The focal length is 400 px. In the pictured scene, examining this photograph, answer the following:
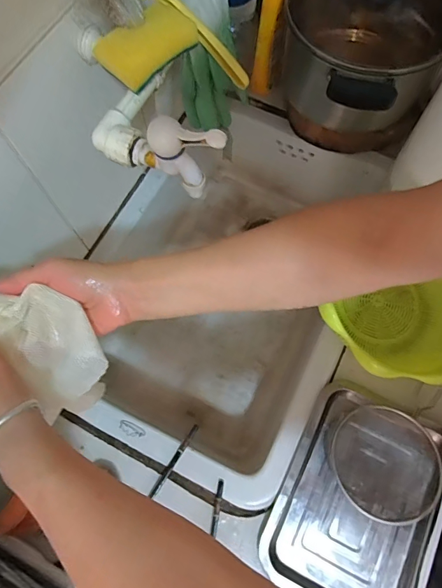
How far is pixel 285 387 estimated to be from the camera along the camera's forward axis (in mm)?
728

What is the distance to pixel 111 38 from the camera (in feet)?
1.308

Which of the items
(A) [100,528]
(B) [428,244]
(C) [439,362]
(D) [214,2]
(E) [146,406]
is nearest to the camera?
(A) [100,528]

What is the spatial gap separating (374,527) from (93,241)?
551mm

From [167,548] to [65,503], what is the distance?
0.237 feet

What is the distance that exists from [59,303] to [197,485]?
306 mm

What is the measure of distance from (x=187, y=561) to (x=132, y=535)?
0.034 meters

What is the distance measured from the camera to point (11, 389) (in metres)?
0.303

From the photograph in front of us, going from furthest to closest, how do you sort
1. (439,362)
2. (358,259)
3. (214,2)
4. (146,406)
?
1. (146,406)
2. (439,362)
3. (214,2)
4. (358,259)

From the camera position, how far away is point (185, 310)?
0.361 metres

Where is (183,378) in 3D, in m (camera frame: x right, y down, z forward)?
(-0.068, 0.153, 0.737)

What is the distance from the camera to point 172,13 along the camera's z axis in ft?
1.336

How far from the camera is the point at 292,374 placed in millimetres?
732

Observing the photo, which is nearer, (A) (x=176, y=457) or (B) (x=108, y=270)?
(B) (x=108, y=270)

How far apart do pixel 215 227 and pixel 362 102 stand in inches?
16.70

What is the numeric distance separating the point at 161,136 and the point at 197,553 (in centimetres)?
30.9

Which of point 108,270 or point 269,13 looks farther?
point 269,13

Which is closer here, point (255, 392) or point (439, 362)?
point (439, 362)

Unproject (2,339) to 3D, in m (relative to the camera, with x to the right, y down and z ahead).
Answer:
(-0.181, 0.038, 0.335)

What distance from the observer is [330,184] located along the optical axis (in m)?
0.746

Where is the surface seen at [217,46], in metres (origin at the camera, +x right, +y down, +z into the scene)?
(-0.004, -0.277, 0.445)

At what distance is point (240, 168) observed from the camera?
84.3cm

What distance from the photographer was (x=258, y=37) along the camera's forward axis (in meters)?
0.633
